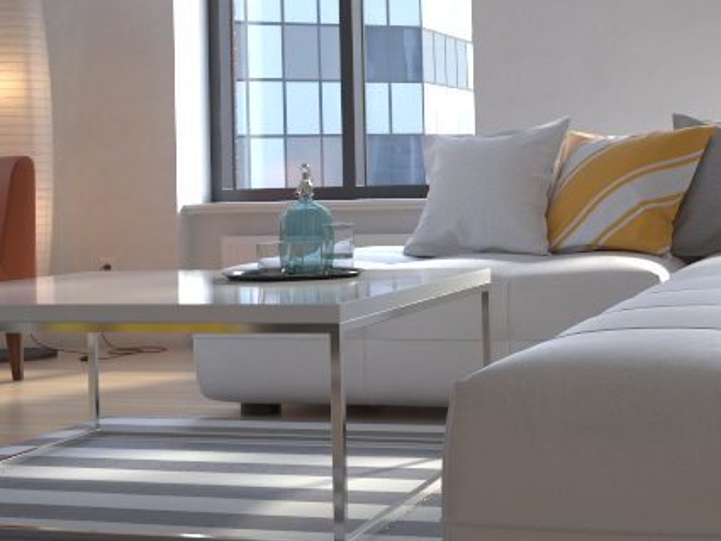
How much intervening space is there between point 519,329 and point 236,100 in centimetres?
303

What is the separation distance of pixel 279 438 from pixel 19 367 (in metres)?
1.83

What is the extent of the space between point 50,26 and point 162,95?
0.62 m

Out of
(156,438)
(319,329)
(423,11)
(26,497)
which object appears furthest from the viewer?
(423,11)

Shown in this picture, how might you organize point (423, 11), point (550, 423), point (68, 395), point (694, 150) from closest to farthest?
point (550, 423) < point (694, 150) < point (68, 395) < point (423, 11)

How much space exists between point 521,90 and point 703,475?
4206 mm

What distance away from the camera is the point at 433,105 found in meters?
6.47

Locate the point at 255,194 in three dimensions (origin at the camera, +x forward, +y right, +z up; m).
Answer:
(6.62, -0.46, 0.34)

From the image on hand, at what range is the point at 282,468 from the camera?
137 inches

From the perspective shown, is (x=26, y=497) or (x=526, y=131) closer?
(x=26, y=497)

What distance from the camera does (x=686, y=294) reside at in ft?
9.24

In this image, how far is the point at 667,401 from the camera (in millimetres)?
1796

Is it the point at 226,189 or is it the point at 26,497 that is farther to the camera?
the point at 226,189

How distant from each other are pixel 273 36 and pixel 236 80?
265 millimetres

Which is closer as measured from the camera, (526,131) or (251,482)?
(251,482)

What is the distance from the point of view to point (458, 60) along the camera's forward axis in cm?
641

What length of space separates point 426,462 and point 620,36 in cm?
272

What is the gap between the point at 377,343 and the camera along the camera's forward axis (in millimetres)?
4171

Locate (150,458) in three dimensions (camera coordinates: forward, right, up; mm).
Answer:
(3673, -501, -446)

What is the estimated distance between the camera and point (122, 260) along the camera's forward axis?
647 cm

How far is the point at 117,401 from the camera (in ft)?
15.8

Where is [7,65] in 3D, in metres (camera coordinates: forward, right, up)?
(5.97, -1.40, 0.82)

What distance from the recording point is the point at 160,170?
21.0ft
